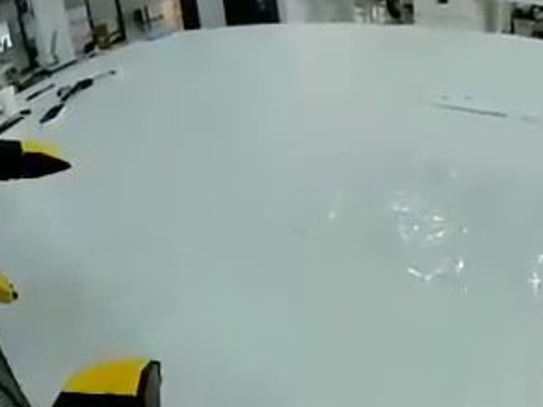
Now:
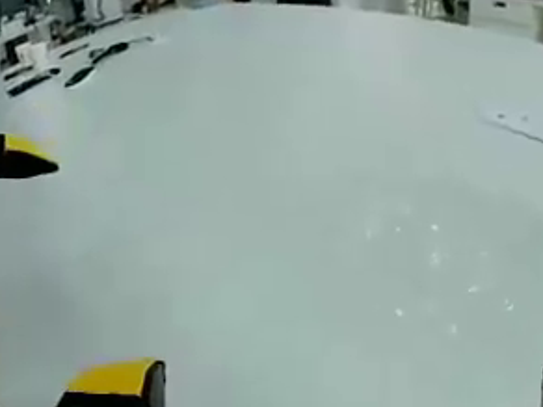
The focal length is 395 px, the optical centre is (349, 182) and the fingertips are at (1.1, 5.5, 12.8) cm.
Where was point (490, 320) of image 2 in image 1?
[459, 286]
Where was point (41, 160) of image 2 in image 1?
[56, 160]
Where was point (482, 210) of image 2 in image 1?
[440, 180]
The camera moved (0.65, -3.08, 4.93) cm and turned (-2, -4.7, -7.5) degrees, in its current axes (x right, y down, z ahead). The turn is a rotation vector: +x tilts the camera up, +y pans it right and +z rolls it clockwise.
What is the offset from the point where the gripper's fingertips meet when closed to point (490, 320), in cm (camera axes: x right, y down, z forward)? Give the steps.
In image 1: (459, 286)
Lens distortion: too large to triangulate
Depth ≈ 24.0 cm
Right of the camera ≈ 9.4 cm
Down from the camera ≈ 9.2 cm
From the fingertips = (right, down, depth) − fingertips = (9.4, 9.2, 24.0) − (1.1, 5.5, 12.8) = (8.3, 3.7, 11.2) cm
Would closing now pinch that exact spot? no
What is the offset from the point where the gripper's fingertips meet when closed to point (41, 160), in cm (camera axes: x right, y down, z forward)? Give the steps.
In image 1: (56, 160)
Lens distortion: too large to triangulate
Depth ≈ 22.1 cm
Right of the camera ≈ -22.2 cm
Down from the camera ≈ -1.6 cm
From the fingertips = (right, down, depth) − fingertips = (-22.2, -1.6, 22.1) − (1.1, 5.5, 12.8) = (-23.3, -7.1, 9.3) cm
Would closing now pinch that exact spot? no
